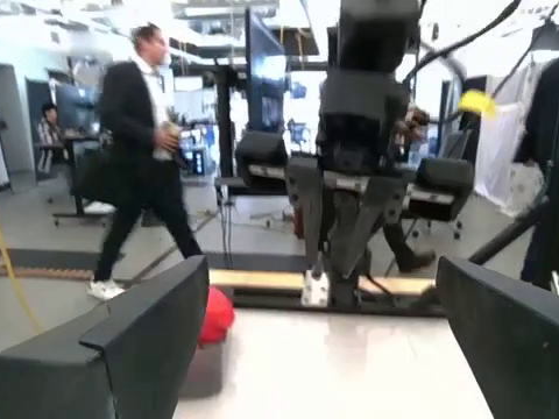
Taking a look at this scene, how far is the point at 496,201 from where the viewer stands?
417.5 centimetres

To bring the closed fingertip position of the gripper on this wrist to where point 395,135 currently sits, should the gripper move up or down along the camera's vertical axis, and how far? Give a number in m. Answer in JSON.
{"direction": "up", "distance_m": 0.077}

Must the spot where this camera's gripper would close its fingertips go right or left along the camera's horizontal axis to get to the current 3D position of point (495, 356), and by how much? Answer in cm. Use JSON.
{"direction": "right", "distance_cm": 3.5}

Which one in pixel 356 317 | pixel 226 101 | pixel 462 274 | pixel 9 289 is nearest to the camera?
pixel 462 274

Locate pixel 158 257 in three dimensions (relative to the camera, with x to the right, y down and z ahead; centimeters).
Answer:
(-107.1, 43.2, 339.5)

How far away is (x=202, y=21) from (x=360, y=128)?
19.478 feet

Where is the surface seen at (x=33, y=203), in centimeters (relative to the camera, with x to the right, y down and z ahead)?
(-340.1, -8.7, 530.2)

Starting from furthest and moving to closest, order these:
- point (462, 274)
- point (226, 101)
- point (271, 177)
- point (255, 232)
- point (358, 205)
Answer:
point (255, 232)
point (226, 101)
point (271, 177)
point (358, 205)
point (462, 274)

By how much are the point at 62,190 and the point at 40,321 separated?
12.350ft

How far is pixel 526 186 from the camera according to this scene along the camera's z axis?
3663 mm

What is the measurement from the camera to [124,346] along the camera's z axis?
0.215ft

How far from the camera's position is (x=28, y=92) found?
17.389 ft

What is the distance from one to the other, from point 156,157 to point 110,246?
0.717 metres

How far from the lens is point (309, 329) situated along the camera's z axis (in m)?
0.685

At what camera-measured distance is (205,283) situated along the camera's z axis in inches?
4.15

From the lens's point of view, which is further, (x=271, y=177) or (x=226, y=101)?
(x=226, y=101)

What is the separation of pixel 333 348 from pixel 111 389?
613mm

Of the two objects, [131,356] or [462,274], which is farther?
[462,274]

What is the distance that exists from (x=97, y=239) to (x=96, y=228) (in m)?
0.355

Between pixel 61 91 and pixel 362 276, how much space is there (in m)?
4.507

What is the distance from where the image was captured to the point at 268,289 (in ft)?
2.687

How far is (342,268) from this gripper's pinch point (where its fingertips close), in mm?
183

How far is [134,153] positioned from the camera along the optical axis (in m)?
2.230

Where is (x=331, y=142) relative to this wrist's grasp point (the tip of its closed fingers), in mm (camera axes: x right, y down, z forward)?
(26, -72, 185)

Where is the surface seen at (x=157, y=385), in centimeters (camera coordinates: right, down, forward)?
(-2.5, 3.6, 7.8)

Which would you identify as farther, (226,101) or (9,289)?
(9,289)

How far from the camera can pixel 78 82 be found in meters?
4.651
